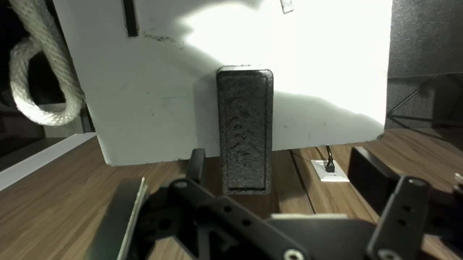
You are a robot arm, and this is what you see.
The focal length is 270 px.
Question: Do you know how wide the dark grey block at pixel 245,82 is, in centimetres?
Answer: 4.6 centimetres

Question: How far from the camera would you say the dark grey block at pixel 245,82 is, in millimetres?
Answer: Its depth is about 224 millimetres.

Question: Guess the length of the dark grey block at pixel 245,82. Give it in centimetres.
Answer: It's 11.9 centimetres long.

